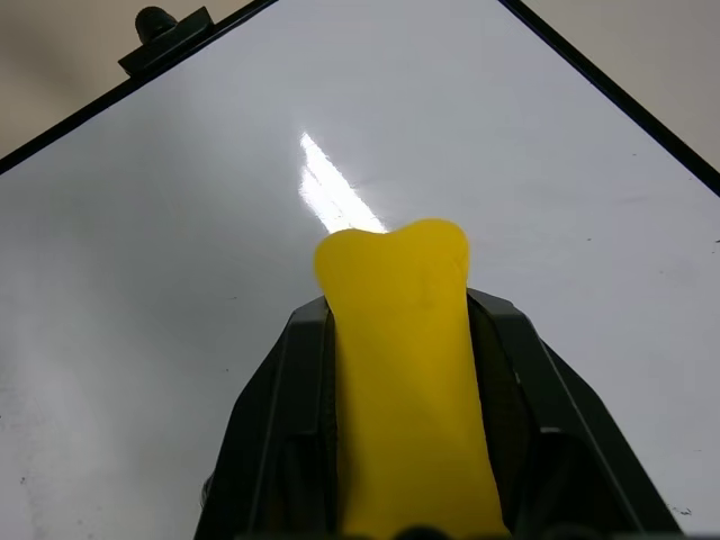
**Question:** What is the true 3D distance from the surface at (707, 189) to the surface at (91, 356)?
A: 3 inches
B: 7 inches
**Answer:** B

**Question:** What is the true 3D distance from the surface at (551, 205) to the surface at (23, 345)?
A: 6 inches
B: 10 inches
**Answer:** A

**Question:** What is the true 3D distance from the surface at (75, 363) to the surface at (432, 325)?
A: 33 inches
B: 4 inches
C: 8 inches
D: 16 inches
**Answer:** B

**Question:** Tell me if the surface at (432, 325) is farther away than the surface at (551, 205).
A: No
B: Yes
**Answer:** A

**Question:** Could you estimate how far the surface at (23, 345) is from the camera?
A: 5 inches
B: 7 inches
**Answer:** A

**Question:** Is the surface at (75, 363) less than 1.9 inches out from the lens?
A: No
B: Yes
**Answer:** A

**Question:** How far is the surface at (91, 356) from where the picture was taken?
A: 10 inches
B: 2 inches
C: 5 inches
D: 1 inch
**Answer:** C

